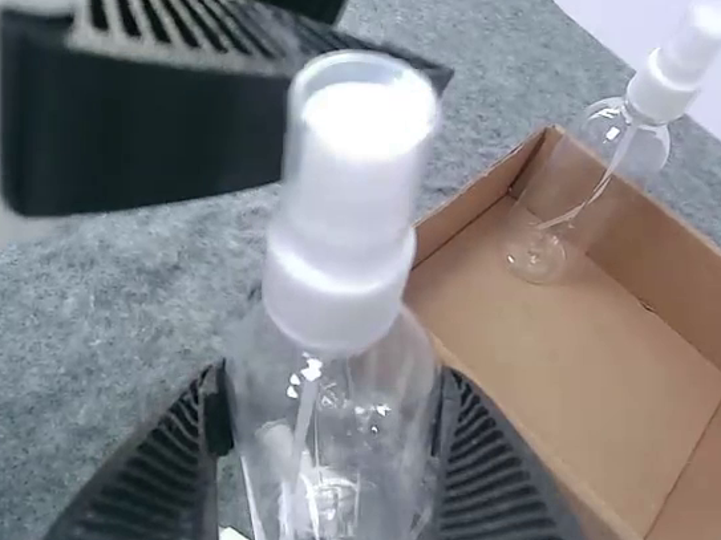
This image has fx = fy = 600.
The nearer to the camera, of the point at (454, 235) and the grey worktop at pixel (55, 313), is the grey worktop at pixel (55, 313).
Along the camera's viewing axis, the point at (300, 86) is 7.5 cm out.
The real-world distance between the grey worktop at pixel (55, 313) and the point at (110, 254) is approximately 3.5 cm.
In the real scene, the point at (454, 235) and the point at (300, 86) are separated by 24.8 cm, point to point.
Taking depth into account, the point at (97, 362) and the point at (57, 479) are 4.5 cm apart.
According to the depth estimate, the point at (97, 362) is 23.6 cm from the camera.
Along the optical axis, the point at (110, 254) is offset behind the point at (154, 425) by 16.0 cm.
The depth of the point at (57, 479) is 21.0 cm.
